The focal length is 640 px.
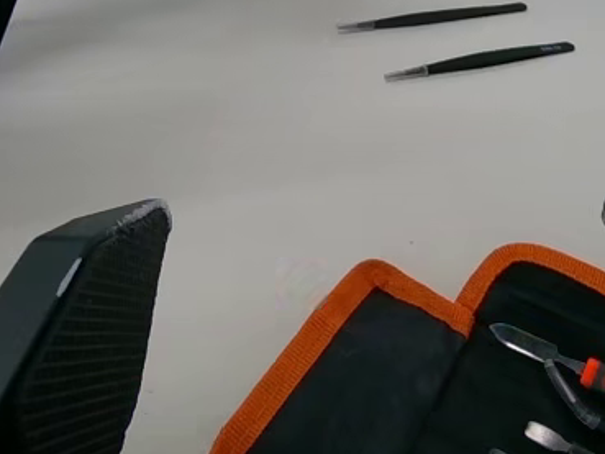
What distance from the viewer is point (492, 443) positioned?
21.2 centimetres

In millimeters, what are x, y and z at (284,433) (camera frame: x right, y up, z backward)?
(-5, -64, -209)

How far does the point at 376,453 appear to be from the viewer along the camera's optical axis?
8.16 inches

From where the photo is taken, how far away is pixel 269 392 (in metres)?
0.21

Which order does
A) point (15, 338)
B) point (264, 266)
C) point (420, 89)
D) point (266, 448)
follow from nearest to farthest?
point (15, 338)
point (266, 448)
point (264, 266)
point (420, 89)

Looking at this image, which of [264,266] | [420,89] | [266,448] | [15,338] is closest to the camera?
[15,338]

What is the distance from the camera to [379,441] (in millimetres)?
209

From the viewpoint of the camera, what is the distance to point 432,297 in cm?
24.5

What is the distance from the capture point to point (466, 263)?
26.4cm

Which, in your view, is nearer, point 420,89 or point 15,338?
point 15,338

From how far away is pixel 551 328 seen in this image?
0.23 m

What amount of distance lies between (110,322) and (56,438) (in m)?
0.02

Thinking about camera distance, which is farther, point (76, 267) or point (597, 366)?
point (597, 366)

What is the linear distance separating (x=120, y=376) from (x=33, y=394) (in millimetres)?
22

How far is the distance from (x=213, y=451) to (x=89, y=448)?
137mm

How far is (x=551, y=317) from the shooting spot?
9.32 inches

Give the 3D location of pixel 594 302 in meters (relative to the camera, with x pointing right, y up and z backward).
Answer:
(0.107, -0.027, -0.236)

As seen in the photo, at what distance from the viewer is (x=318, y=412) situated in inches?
8.42

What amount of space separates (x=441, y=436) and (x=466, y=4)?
0.28 m

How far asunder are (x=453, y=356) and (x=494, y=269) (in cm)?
4.2

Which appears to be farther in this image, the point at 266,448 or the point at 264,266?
the point at 264,266

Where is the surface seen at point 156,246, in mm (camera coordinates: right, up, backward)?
(-22, -3, -100)

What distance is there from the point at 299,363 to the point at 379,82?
0.18 m
